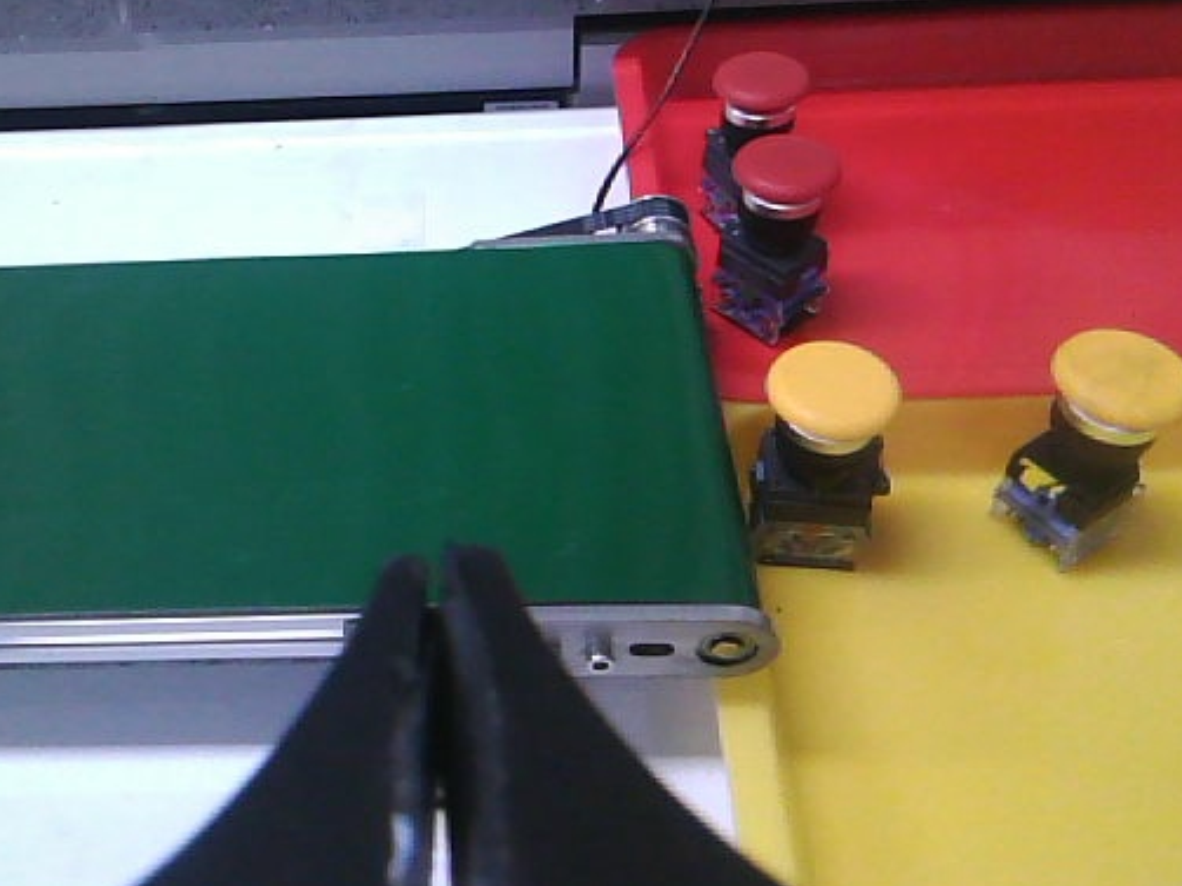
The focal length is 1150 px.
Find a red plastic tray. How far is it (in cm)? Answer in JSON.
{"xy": [1006, 215], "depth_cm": 50.1}
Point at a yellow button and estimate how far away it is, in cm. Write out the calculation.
Location: (833, 391)
Edges: (773, 362), (889, 419)
Apparent size = √((889 - 773)² + (419 - 362)²) = 129 px
Physical size ≈ 3.6 cm
Distance = focal length · physical size / apparent size = 1150 · 3.6 / 129 = 32.1 cm
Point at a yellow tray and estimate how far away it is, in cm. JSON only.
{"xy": [964, 732], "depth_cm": 33.9}
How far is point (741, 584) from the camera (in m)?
0.304
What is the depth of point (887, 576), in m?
0.378
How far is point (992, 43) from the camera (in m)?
0.556
